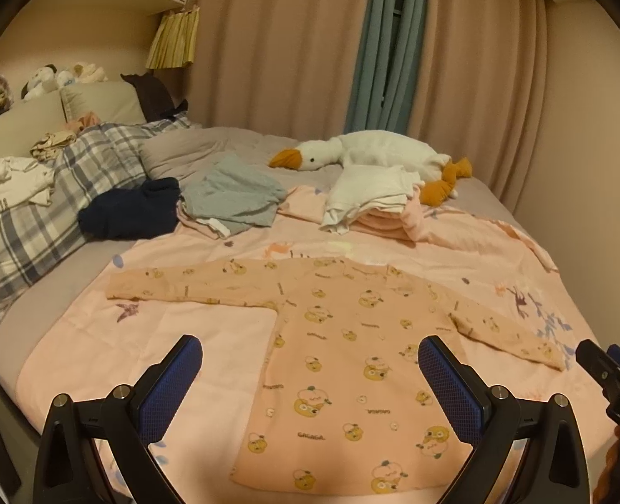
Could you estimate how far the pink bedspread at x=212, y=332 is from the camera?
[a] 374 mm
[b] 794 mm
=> [a]
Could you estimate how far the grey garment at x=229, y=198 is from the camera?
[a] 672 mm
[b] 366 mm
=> [a]
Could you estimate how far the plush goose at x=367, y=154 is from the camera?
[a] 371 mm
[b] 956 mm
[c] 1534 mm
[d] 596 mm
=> [b]
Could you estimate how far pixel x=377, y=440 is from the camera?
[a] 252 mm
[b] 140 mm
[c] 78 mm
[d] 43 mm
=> [a]
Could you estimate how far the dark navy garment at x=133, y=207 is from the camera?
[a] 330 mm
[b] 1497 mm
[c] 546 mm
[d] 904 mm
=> [c]
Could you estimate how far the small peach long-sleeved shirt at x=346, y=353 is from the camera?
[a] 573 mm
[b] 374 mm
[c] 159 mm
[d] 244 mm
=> [b]
